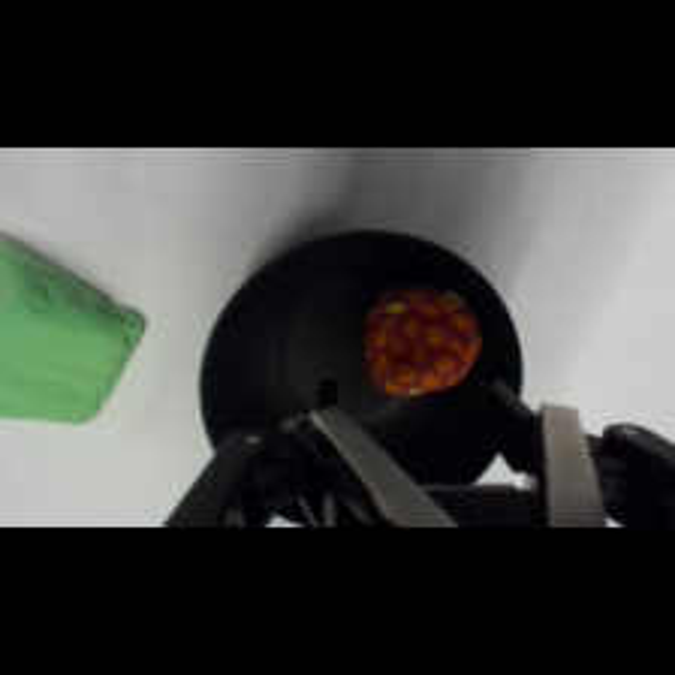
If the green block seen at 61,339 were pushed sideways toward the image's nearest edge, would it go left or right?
Left.
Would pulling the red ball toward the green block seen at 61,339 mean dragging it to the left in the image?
Yes.
